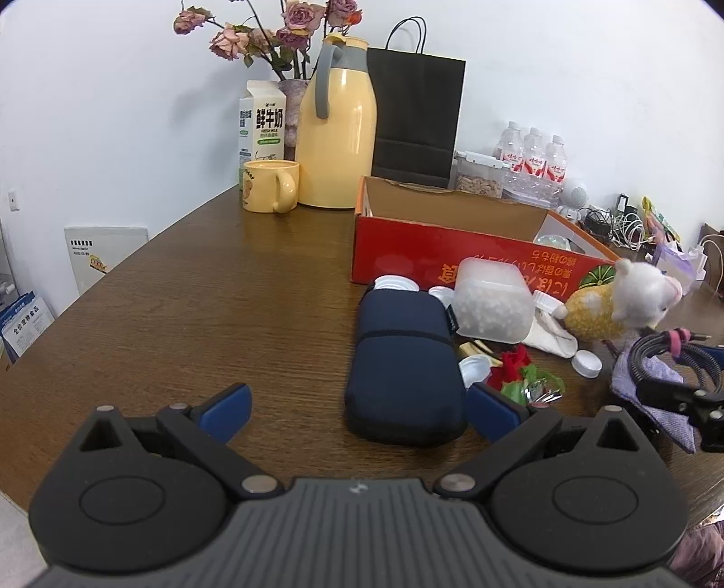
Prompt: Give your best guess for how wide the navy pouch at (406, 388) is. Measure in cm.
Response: About 6.7 cm, judging by the image.

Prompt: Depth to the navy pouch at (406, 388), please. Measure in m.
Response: About 0.185 m.

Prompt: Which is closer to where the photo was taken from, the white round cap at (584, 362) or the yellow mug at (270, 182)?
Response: The white round cap is nearer.

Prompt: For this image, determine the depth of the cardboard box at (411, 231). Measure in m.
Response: I'd say 0.301 m.

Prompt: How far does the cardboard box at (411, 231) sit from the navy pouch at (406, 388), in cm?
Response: About 16.4 cm.

